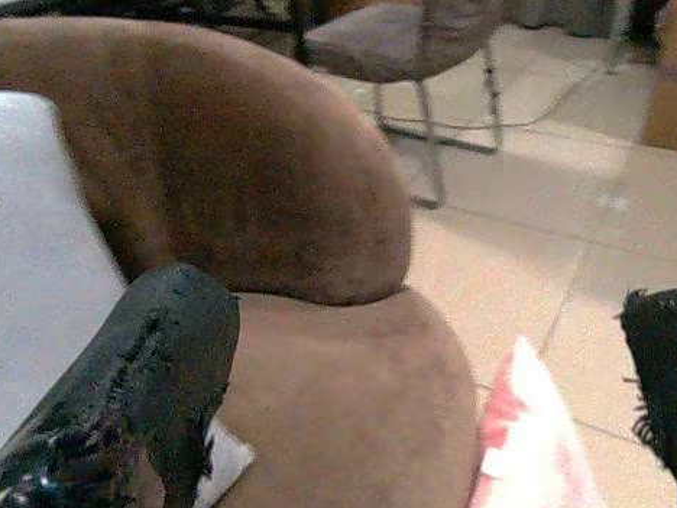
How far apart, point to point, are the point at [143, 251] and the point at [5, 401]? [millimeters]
about 385 mm
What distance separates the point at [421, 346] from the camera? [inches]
about 27.8 in
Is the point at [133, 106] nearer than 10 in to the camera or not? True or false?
false
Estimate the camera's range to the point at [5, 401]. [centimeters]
about 43.0 cm
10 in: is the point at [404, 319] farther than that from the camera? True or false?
true
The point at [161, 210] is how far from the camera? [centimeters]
about 79.1 cm
